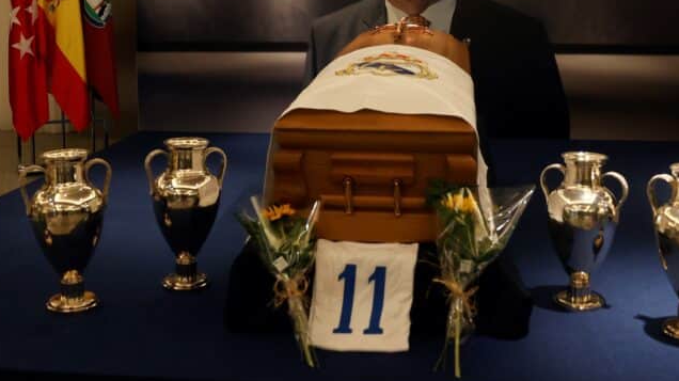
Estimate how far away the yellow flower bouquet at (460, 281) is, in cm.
172.8
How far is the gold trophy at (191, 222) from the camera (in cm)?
217.6
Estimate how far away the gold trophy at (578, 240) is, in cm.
204.5
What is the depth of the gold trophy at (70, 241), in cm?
202.7
